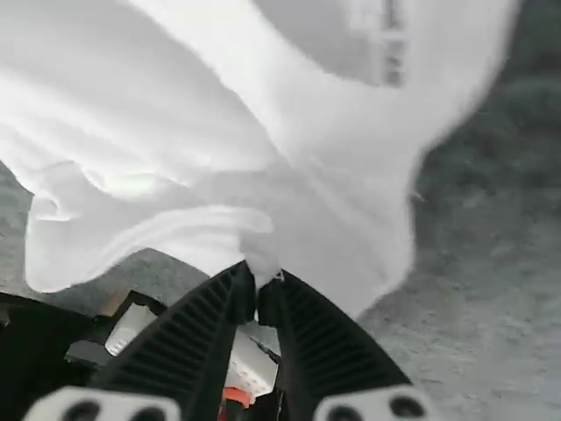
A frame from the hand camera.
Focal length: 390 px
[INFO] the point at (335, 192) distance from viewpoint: 5.0 in
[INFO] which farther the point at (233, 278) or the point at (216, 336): The point at (233, 278)
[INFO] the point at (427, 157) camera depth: 4.5 in
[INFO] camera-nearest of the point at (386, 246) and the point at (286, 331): The point at (286, 331)
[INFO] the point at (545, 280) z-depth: 5.5 in
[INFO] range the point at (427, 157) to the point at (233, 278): 2.7 in
